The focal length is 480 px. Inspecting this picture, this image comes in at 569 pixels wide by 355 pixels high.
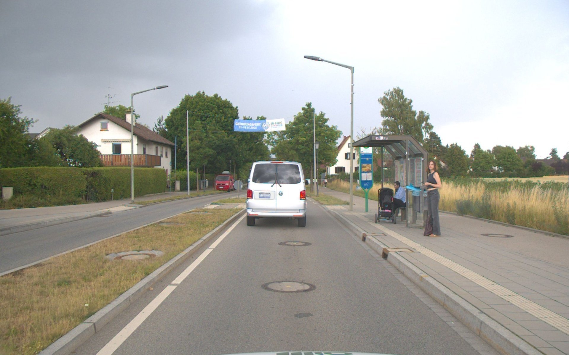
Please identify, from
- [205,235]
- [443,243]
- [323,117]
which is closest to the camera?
[443,243]

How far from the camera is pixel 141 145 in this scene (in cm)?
5591

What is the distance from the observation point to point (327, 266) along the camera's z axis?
840 centimetres

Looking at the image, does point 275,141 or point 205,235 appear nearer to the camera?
point 205,235

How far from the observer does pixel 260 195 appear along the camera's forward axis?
13928mm

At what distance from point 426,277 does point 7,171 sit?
25.9 m

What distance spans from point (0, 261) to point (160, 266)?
3.79m

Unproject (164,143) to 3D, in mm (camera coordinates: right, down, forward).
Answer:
(-15656, -3722, 59972)

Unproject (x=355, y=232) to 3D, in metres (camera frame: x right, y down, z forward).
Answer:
(1.88, 1.56, 13.55)

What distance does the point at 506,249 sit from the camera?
372 inches

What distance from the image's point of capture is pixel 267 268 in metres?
8.01

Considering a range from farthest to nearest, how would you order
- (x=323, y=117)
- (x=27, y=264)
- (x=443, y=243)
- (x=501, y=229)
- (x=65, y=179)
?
1. (x=323, y=117)
2. (x=65, y=179)
3. (x=501, y=229)
4. (x=443, y=243)
5. (x=27, y=264)

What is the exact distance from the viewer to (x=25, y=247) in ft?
36.1

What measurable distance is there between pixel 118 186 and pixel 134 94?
267 inches

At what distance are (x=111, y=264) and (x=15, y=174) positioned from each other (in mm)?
21744

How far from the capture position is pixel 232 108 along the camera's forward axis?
70.3 meters

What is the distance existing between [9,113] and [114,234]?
1951 cm

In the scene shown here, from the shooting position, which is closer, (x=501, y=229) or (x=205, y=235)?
(x=205, y=235)

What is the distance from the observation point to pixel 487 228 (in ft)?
44.1

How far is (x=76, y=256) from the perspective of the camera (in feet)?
28.6

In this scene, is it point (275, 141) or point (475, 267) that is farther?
point (275, 141)

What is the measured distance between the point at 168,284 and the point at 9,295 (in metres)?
1.97

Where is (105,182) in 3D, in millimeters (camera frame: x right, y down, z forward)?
(-11210, 485, 29127)
